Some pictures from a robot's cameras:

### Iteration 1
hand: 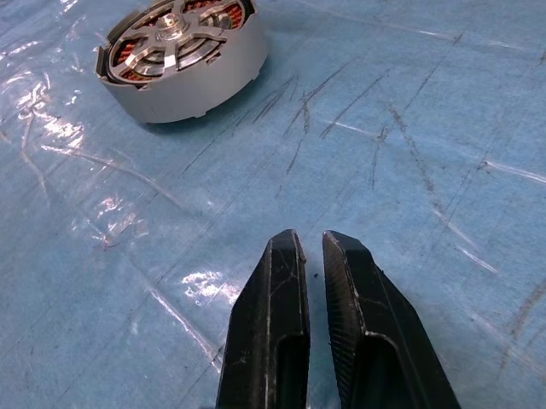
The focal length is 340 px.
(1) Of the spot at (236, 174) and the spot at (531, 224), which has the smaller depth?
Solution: The spot at (531, 224).
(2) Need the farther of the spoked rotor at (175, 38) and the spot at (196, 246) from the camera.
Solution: The spoked rotor at (175, 38).
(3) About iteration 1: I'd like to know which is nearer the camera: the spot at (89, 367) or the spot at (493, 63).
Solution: The spot at (89, 367).

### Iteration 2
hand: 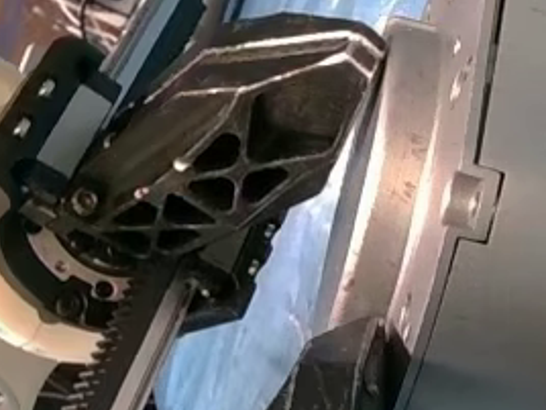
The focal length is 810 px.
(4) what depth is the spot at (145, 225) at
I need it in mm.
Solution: 155 mm.
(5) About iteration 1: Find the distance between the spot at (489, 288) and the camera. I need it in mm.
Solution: 98 mm.
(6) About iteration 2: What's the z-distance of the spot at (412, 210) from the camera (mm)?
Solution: 97 mm.
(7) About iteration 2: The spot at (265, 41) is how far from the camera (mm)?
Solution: 121 mm.
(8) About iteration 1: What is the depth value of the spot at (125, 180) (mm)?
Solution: 172 mm.
